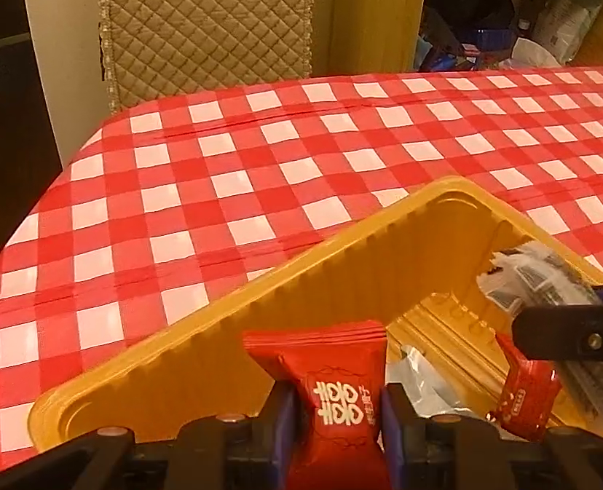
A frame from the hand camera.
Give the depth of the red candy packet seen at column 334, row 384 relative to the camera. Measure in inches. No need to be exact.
Approx. 6 inches
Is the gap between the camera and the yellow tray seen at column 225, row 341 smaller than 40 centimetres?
Yes
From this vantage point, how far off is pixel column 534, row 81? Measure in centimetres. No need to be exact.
Approx. 58 centimetres
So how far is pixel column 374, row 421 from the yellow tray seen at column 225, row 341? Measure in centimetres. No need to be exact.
Approx. 12 centimetres
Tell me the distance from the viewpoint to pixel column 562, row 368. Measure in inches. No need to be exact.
Approx. 7 inches
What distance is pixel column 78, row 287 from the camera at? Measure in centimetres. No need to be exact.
Approx. 33 centimetres
